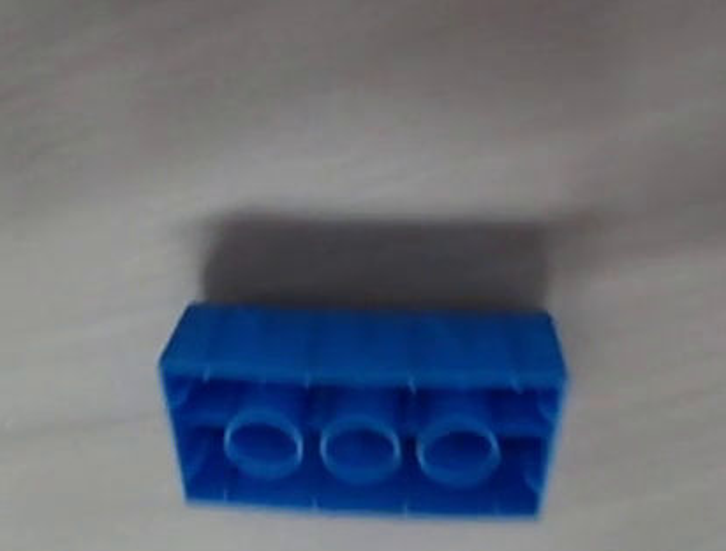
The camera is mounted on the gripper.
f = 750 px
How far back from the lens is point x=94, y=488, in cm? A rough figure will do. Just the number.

16

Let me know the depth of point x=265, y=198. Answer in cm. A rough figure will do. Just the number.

12

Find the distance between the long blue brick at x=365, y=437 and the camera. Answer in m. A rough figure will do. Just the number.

0.12

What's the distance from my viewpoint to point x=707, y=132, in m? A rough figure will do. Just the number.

0.11

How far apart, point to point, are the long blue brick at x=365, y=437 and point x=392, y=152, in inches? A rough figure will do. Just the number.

2

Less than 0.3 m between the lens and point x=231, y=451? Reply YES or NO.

YES.

